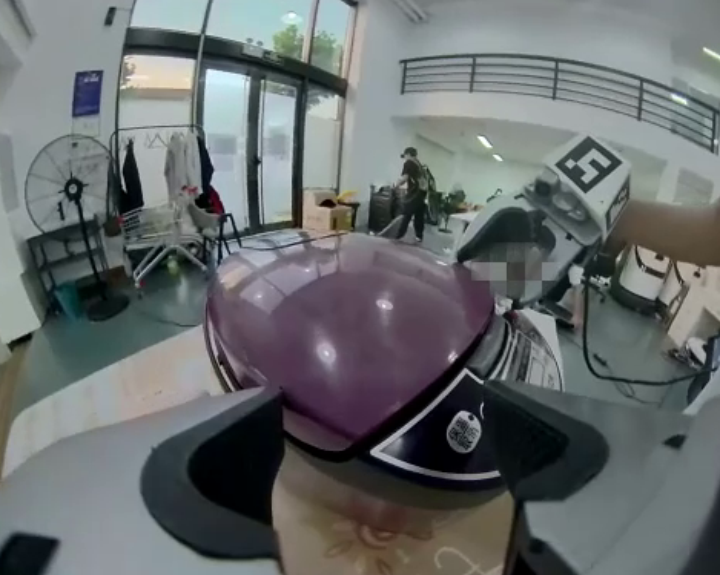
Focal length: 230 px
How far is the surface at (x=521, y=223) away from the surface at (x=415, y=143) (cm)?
The surface at (x=415, y=143) lies at a distance from the surface at (x=521, y=223) of about 643.5 centimeters.
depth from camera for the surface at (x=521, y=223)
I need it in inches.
The depth of the surface at (x=521, y=223) is 8.4 inches.
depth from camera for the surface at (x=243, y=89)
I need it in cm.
The surface at (x=243, y=89) sits 240.9 centimeters from the camera.
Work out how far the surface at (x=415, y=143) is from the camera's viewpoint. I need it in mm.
From where the picture was taken, the surface at (x=415, y=143) is about 5314 millimeters away.
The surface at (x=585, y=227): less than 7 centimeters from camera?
no
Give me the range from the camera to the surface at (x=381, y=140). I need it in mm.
The range from the camera to the surface at (x=381, y=140) is 4408 millimeters.
